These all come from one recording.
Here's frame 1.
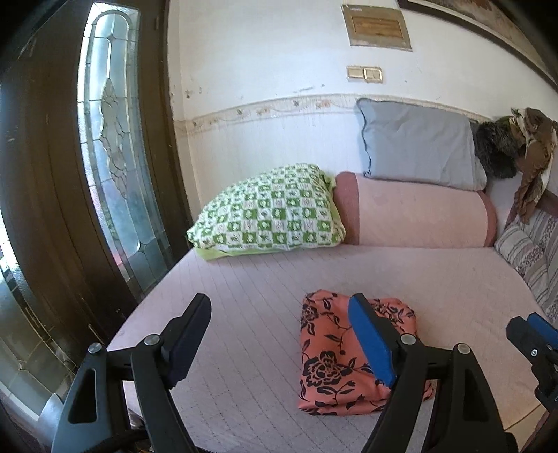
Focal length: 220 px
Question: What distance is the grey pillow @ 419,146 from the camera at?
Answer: 0.71 m

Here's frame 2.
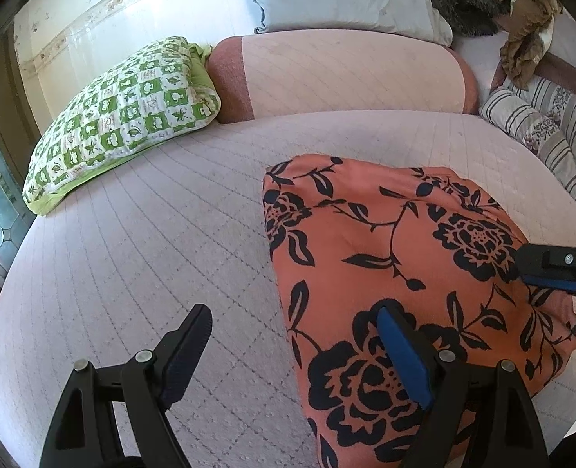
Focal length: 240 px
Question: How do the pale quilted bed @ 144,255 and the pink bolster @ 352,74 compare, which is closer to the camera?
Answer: the pale quilted bed

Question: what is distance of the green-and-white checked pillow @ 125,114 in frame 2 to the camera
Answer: 0.34 m

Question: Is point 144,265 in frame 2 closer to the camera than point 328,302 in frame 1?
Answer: yes

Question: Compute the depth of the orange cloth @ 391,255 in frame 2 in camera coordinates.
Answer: 0.14 m

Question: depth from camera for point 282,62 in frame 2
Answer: 0.46 m

